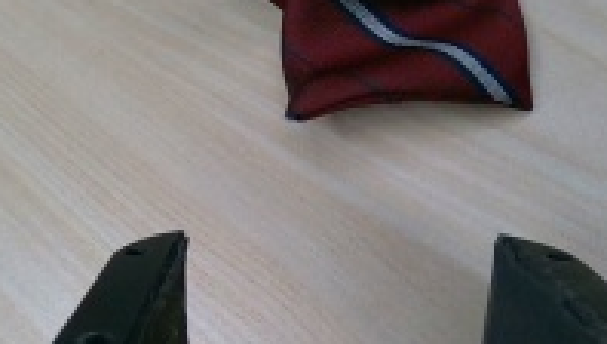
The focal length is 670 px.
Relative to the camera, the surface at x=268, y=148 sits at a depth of 0.18 m.
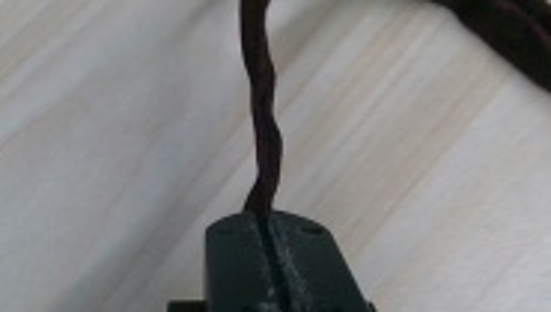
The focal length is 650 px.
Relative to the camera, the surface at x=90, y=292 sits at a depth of 0.13 m.
